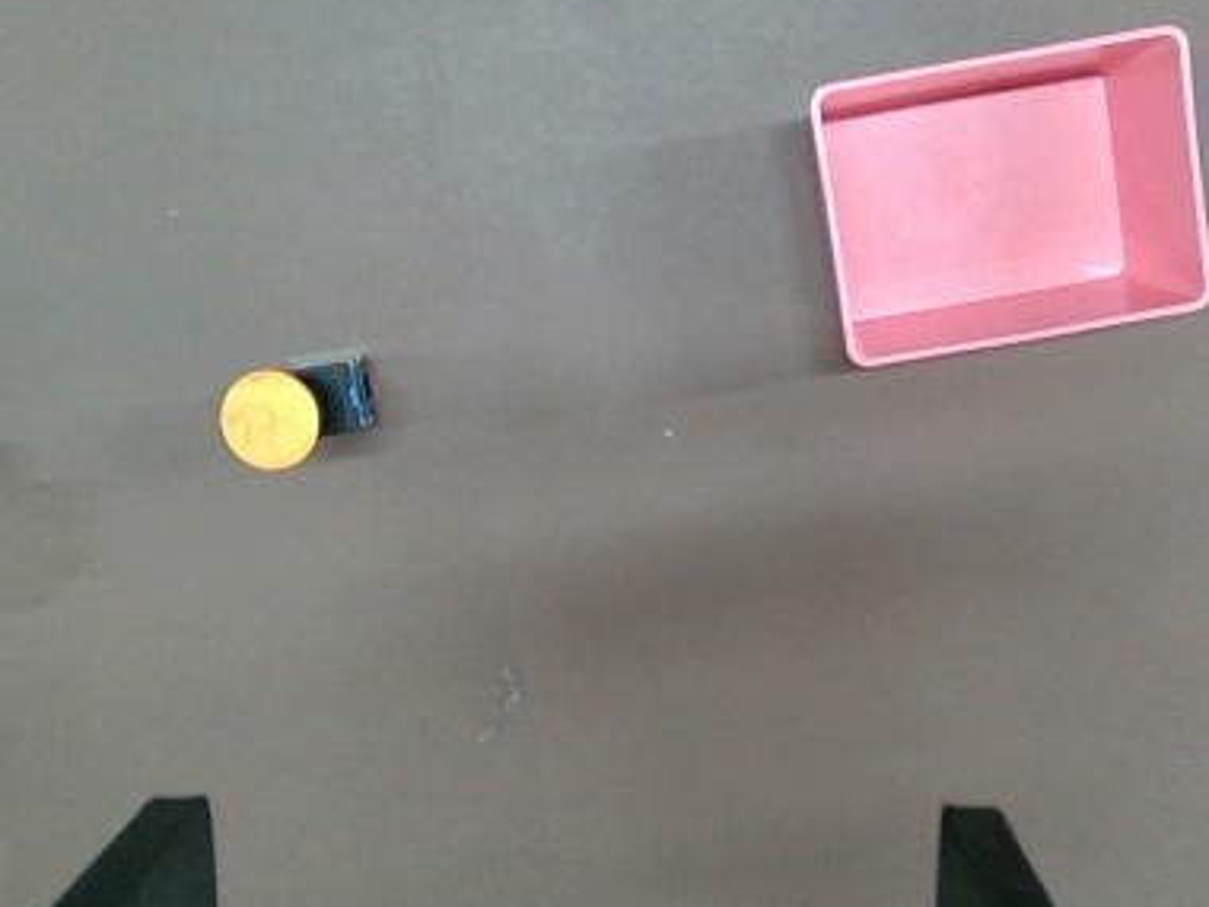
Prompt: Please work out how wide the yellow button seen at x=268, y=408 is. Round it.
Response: 4 centimeters

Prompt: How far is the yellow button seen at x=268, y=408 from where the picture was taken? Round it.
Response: 47 centimeters

